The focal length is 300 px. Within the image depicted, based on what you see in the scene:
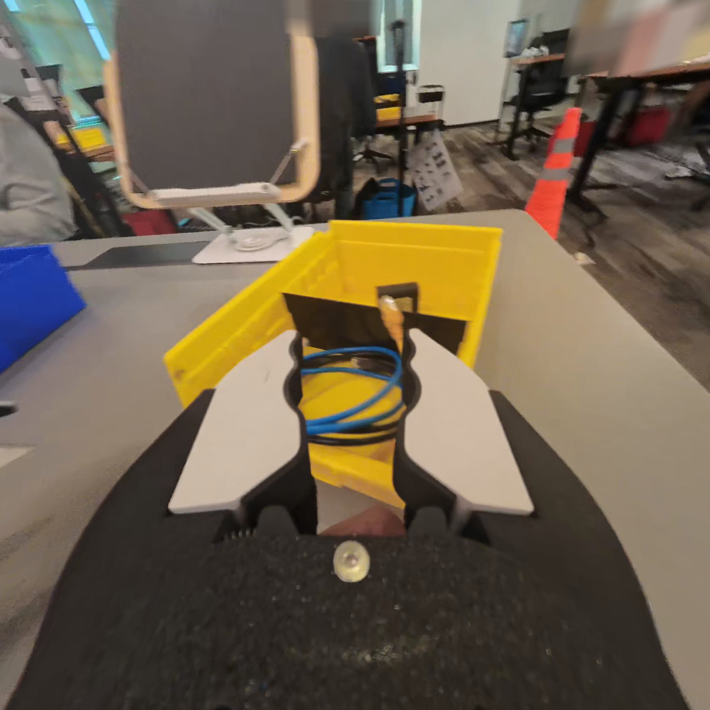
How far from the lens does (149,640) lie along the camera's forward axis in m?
0.041

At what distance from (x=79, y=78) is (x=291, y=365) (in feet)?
22.860

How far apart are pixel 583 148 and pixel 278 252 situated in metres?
4.330

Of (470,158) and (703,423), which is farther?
(470,158)

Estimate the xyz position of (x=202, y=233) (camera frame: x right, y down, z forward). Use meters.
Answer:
(-0.372, -0.296, 0.725)

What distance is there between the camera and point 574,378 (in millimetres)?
297

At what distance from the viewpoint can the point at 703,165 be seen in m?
2.651

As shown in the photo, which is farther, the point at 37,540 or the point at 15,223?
the point at 15,223

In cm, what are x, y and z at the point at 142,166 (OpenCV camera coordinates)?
(-34.4, -30.5, 48.3)

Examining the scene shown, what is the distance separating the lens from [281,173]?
455 mm

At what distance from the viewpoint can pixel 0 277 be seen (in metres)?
0.384

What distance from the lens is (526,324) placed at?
1.196 feet

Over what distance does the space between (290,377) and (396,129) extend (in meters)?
2.577

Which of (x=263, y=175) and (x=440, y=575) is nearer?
(x=440, y=575)

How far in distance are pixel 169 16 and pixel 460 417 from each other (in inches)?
28.10

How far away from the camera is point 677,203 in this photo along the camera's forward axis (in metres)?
2.162

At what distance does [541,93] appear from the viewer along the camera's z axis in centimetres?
340.8
